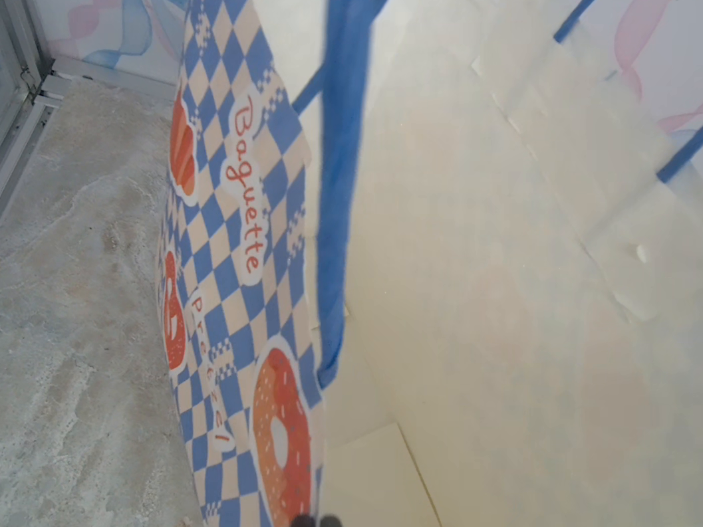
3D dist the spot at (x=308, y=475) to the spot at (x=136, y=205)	376 mm.
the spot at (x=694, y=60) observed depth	474 mm.
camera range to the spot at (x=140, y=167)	426 mm.
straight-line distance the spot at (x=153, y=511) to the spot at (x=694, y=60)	619 mm.
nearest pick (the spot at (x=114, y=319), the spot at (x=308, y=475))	The spot at (x=308, y=475).
